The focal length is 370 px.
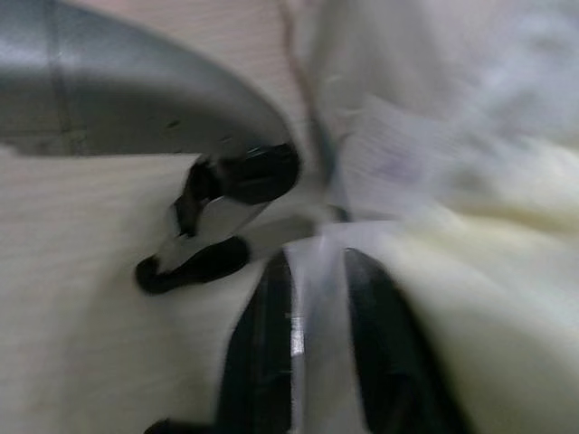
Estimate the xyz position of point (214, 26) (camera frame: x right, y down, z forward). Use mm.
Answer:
(-175, -431, 849)

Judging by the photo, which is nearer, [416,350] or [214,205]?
[416,350]

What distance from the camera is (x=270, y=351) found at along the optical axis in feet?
0.24

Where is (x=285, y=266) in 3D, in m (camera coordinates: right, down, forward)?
(-0.001, 0.014, 0.095)

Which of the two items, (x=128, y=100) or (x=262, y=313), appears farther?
(x=128, y=100)

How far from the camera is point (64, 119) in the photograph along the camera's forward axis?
8.31 inches

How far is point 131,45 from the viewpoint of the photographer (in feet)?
0.72

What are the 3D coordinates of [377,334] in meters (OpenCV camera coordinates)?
(0.017, 0.024, 0.074)

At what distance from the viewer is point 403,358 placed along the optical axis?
6.8cm

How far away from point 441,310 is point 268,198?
354mm

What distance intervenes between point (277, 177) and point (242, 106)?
106 mm

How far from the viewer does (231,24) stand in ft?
2.80

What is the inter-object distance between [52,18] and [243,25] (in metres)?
0.74

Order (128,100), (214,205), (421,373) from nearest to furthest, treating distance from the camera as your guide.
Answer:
1. (421,373)
2. (128,100)
3. (214,205)

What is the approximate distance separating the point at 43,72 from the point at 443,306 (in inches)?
8.29

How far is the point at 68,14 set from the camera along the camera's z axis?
19.7cm

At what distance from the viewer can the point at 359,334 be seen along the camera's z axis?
0.08m

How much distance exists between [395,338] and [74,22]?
0.23 meters

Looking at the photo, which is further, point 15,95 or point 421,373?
point 15,95

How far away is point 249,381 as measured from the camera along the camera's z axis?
6.9 cm

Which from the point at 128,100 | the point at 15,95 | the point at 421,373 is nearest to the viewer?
the point at 421,373

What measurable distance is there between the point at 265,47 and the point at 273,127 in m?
0.57

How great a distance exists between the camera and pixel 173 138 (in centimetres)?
27.9
